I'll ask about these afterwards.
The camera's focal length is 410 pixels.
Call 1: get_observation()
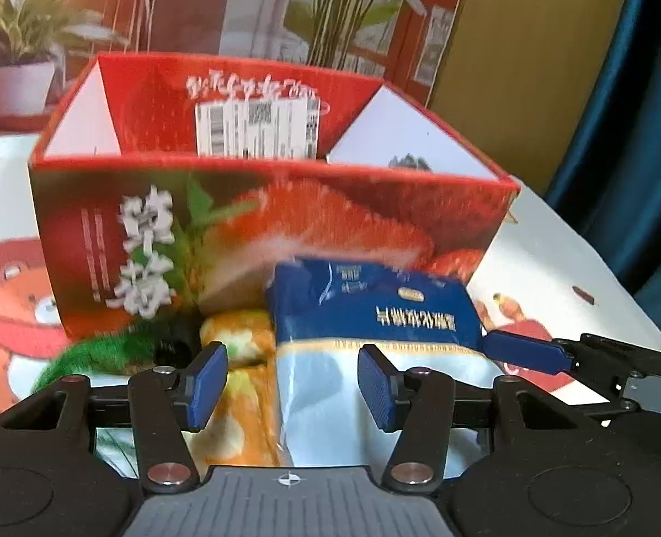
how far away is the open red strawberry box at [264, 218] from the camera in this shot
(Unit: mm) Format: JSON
{"value_mm": 215}
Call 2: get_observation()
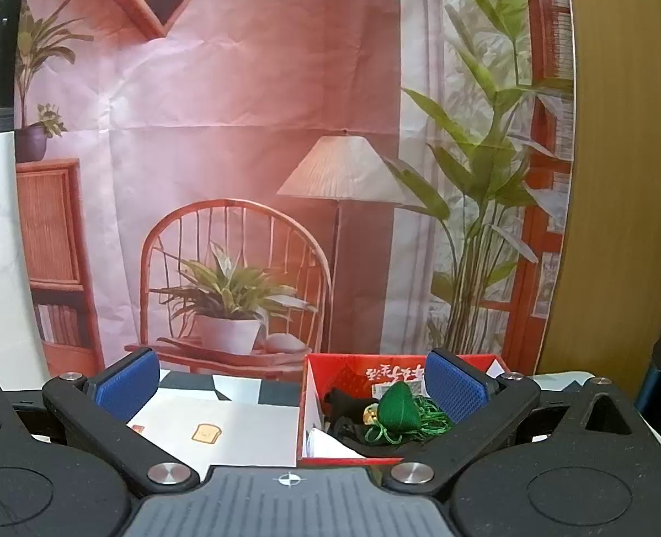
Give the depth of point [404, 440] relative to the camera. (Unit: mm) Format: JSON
{"value_mm": 489}
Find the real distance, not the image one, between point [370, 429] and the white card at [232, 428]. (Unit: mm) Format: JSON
{"value_mm": 246}
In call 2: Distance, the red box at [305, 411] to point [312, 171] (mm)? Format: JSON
{"value_mm": 497}
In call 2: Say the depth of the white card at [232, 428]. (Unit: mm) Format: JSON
{"value_mm": 610}
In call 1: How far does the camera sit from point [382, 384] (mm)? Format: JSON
{"value_mm": 109}
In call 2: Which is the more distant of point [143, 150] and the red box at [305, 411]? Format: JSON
{"value": "point [143, 150]"}
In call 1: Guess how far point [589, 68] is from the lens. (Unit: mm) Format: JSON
{"value_mm": 607}
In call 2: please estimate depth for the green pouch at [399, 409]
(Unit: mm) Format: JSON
{"value_mm": 502}
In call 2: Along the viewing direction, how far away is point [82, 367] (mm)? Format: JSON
{"value_mm": 997}
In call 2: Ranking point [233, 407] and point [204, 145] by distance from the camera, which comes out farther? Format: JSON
{"value": "point [204, 145]"}
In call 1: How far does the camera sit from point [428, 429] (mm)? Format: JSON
{"value_mm": 75}
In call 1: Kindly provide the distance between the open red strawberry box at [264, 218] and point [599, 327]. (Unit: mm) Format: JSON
{"value_mm": 406}
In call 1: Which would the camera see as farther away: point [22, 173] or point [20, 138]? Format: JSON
{"value": "point [20, 138]"}
